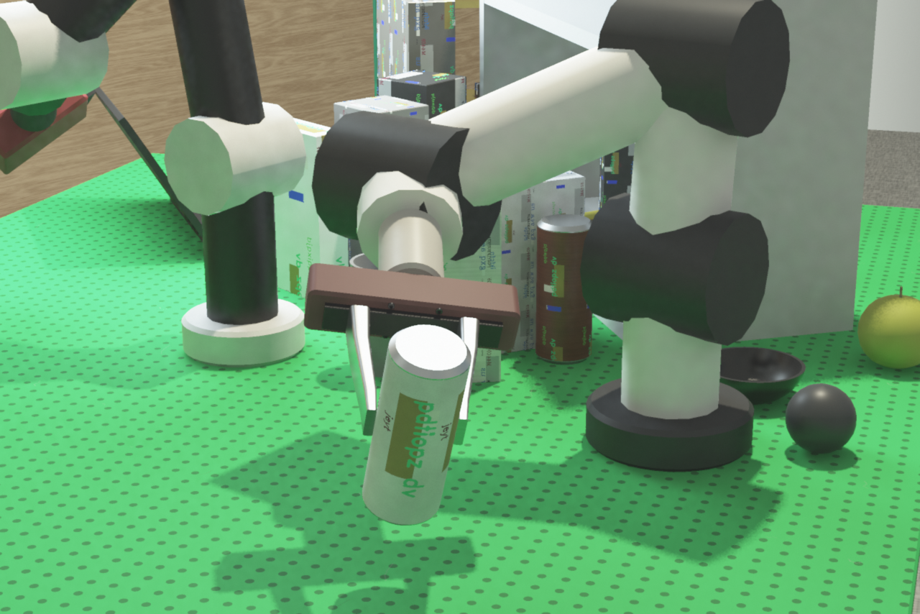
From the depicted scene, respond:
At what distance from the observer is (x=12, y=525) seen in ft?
3.92

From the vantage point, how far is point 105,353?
61.25 inches

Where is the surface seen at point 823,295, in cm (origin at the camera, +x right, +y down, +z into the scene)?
(35.7, -1.2, 159.4)

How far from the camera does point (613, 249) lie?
1.27 m

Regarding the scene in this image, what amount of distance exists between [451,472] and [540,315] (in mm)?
274

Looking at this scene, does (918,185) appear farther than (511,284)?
Yes

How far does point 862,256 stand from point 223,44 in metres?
0.81

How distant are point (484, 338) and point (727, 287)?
220 mm

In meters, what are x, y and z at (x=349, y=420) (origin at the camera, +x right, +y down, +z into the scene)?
(-0.094, 0.097, 1.389)

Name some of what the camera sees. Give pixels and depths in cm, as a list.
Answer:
- bowl [760, 370]: 146.8 cm
- ball [821, 418]: 128.7 cm

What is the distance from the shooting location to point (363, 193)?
4.090ft

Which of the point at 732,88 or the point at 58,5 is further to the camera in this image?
the point at 58,5

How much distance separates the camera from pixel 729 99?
47.23 inches

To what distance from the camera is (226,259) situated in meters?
1.51

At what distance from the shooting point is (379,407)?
1.04 meters

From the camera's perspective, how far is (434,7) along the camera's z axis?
1846 millimetres

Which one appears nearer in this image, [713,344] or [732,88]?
[732,88]

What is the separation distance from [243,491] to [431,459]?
0.26 meters
